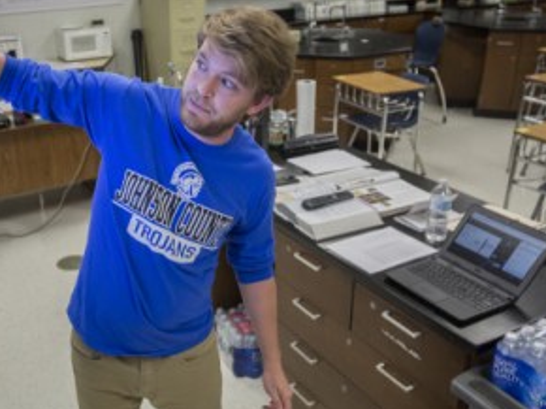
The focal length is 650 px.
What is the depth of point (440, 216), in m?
2.129
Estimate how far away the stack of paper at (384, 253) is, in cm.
207.0
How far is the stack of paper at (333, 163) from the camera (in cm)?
277.3
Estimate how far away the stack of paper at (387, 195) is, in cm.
239.5
